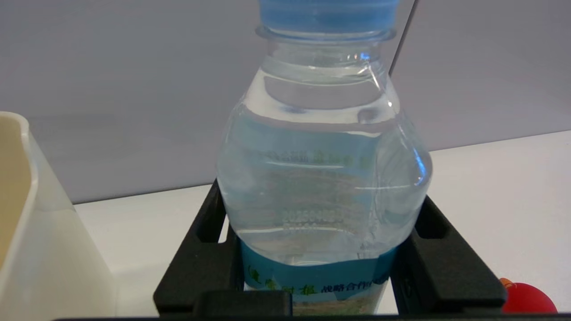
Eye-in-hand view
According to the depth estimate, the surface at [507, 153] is 35.2 cm from the camera.
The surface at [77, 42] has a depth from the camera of 15.2 cm.
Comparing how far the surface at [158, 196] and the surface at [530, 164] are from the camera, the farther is the surface at [530, 164].
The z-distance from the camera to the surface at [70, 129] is 18.4 cm.
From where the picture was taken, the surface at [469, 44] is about 23.4 cm away.
